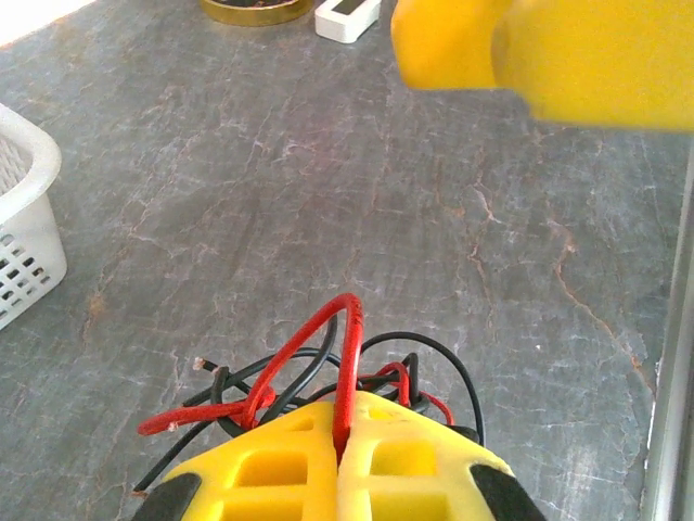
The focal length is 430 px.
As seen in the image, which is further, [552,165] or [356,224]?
[552,165]

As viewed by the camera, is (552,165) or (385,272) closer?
(385,272)

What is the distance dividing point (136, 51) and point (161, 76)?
0.063 meters

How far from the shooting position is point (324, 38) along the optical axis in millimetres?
508

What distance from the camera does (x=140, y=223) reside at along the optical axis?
13.39 inches

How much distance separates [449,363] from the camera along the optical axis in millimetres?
280

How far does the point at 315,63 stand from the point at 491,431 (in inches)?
16.16

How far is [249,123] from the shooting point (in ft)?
1.360

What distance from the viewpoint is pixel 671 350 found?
289 mm

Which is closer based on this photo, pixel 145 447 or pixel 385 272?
pixel 145 447

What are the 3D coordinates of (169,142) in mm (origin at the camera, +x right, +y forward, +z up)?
(-160, 396, 111)

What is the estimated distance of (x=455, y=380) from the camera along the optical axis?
274mm

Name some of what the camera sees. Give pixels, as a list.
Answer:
- wire [342, 418]

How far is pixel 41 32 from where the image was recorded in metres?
0.502

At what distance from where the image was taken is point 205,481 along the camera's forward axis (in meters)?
0.060

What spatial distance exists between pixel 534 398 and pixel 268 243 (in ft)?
0.705

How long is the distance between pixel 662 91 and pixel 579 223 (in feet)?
1.095

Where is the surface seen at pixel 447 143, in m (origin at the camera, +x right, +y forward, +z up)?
(0.100, 0.405, 0.112)
